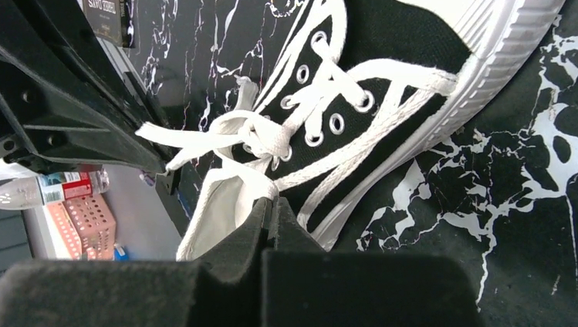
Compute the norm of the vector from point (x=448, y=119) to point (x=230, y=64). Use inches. 7.9 in
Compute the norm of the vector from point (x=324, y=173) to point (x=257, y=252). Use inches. 2.6 in
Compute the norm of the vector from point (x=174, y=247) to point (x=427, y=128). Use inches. 17.1 in
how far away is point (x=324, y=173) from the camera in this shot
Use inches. 5.6 in
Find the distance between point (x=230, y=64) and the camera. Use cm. 28.1 cm
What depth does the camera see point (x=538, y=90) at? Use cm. 12.5 cm
